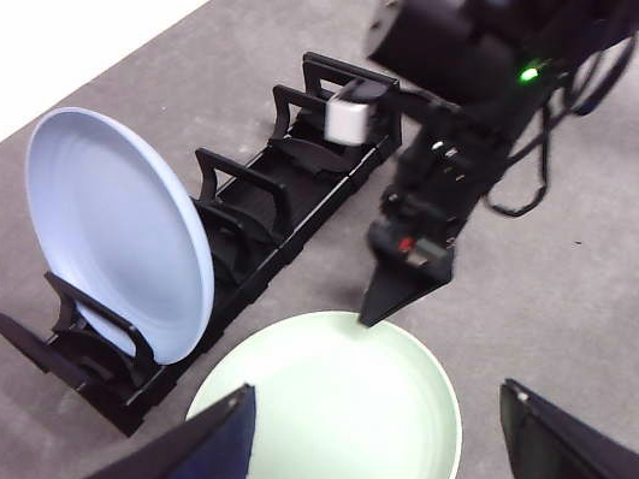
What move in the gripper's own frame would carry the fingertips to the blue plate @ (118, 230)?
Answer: Left by 20.5 cm, then down by 3.6 cm, then forward by 30.8 cm
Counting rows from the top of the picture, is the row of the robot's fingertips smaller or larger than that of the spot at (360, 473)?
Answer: Smaller
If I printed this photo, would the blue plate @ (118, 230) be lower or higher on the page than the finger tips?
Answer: Higher
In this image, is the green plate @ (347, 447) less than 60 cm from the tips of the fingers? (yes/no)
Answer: Yes
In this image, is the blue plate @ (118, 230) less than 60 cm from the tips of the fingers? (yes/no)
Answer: Yes
